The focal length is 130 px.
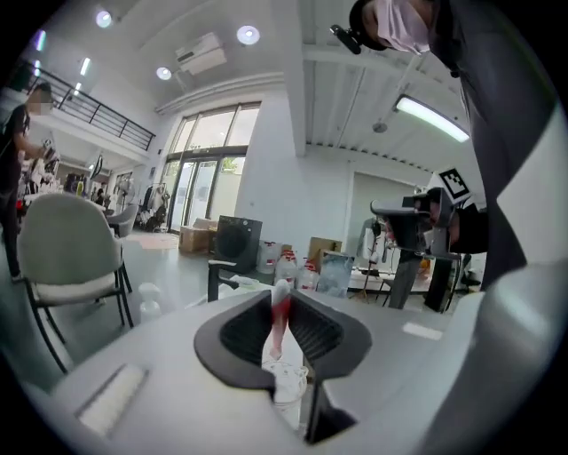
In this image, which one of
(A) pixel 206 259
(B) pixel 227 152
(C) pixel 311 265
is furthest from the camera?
(B) pixel 227 152

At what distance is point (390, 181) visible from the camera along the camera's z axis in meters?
2.549

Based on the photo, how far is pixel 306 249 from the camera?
8.662 ft

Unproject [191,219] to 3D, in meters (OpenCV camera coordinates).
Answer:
(-2.608, -0.160, 3.399)

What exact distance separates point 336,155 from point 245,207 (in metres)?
2.276

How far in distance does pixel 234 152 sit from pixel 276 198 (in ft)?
5.988

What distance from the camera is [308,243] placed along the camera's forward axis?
2638mm

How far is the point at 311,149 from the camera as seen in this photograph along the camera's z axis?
2630mm

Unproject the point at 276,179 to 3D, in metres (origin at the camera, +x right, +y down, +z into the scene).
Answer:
(-0.128, -0.955, 2.715)

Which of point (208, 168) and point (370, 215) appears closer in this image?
point (370, 215)

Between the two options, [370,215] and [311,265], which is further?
[370,215]

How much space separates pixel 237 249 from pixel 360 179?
9.376ft

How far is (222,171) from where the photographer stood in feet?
10.720

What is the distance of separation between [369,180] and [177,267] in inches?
156.62

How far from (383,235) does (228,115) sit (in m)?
5.209

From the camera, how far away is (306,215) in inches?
104.23

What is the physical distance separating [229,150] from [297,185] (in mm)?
2156

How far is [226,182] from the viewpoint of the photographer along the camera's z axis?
3.232 m

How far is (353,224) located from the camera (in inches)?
103.71

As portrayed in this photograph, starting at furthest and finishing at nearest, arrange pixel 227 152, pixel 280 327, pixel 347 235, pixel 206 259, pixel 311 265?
pixel 227 152 > pixel 347 235 > pixel 206 259 > pixel 311 265 > pixel 280 327

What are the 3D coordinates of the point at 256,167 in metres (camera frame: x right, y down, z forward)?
(-0.563, -1.275, 2.777)

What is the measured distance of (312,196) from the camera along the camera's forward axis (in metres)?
2.637
